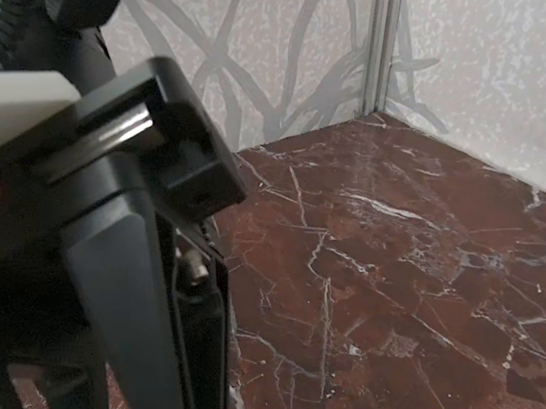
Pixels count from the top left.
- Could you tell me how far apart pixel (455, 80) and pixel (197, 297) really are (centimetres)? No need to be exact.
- The distance is about 73 centimetres.
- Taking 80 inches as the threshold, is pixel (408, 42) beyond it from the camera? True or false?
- False
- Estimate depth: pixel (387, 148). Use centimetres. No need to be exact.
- Estimated at 76 centimetres.
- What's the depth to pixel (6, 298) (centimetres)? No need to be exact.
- 12 centimetres.
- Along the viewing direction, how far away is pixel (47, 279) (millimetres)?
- It's roughly 118 millimetres from the lens.
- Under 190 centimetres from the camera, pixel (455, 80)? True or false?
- True
